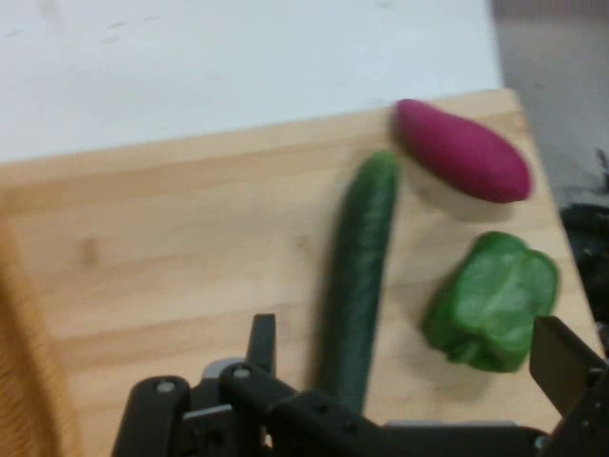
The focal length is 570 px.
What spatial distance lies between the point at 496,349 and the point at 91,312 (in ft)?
0.881

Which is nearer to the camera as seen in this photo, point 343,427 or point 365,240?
point 343,427

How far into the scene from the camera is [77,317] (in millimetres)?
400

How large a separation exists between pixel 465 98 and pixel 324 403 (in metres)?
0.390

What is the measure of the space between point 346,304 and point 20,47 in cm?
33.2

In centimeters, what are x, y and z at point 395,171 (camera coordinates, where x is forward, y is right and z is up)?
(41.2, 6.5, 4.0)

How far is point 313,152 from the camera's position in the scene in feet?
1.444

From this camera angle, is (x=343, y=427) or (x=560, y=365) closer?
(x=343, y=427)

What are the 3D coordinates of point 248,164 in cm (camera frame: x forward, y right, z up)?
(43.7, -4.3, 4.8)

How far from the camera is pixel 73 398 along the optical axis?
0.384 meters

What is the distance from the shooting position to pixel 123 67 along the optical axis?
0.461 m

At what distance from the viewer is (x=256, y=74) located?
18.20 inches

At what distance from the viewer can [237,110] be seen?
0.451m

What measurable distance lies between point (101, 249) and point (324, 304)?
0.539 feet

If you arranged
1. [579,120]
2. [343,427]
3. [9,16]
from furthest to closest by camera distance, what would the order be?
[579,120], [9,16], [343,427]

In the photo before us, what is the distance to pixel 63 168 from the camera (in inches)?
16.98

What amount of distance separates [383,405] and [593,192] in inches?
40.47

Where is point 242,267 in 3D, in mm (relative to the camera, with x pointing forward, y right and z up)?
(412, -45, -28)

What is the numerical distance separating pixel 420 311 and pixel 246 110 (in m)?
0.202

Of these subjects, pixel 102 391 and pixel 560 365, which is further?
pixel 102 391

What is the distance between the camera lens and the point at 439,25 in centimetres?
47.9

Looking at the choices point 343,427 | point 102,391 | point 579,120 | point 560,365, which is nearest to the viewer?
point 343,427

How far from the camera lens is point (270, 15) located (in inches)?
18.94
